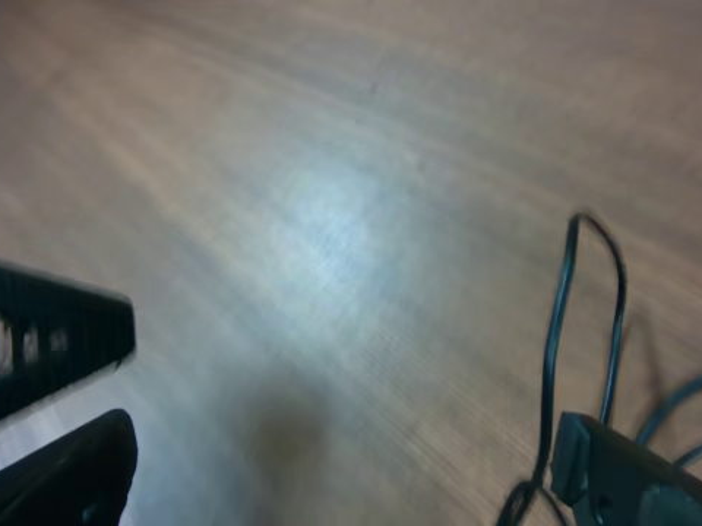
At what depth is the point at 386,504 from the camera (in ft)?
0.70

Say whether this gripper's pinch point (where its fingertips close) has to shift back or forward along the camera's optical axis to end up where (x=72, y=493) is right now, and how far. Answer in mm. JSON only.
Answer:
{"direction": "back", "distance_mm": 22}

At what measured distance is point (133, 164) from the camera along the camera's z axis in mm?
365

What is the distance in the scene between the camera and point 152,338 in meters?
0.29

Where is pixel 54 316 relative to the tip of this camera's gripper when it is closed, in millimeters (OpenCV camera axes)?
(-69, -22, 16)

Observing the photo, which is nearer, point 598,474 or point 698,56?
point 598,474

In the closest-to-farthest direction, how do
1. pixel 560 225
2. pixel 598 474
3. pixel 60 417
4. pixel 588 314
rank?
pixel 598 474, pixel 588 314, pixel 560 225, pixel 60 417

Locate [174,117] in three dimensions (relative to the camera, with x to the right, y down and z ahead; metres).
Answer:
(-0.140, -0.115, 0.374)

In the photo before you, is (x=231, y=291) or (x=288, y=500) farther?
(x=231, y=291)

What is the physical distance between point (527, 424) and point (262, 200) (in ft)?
0.66

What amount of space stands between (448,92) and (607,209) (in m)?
0.12

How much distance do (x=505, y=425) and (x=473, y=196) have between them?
123 millimetres

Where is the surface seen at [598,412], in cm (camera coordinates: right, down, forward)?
(10.7, 6.5, 20.3)

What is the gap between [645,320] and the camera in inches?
8.37

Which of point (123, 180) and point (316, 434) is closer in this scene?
point (316, 434)

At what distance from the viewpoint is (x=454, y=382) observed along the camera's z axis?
0.23 metres

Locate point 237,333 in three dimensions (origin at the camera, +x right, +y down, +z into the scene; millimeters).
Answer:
(-65, 41, 273)

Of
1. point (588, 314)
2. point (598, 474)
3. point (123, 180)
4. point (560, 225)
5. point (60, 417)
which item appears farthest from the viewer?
point (123, 180)

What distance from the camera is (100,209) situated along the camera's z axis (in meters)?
0.35

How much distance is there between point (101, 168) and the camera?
37.4 cm

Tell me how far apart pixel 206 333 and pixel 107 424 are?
200 millimetres

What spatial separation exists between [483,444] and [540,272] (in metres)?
0.09

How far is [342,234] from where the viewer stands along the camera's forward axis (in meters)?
0.28

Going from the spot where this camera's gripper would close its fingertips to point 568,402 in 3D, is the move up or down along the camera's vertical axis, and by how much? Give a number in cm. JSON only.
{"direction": "down", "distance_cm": 2.7}

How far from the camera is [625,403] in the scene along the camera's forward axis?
0.661ft

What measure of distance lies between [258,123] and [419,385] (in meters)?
0.22

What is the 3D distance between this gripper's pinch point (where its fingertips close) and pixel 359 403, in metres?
0.14
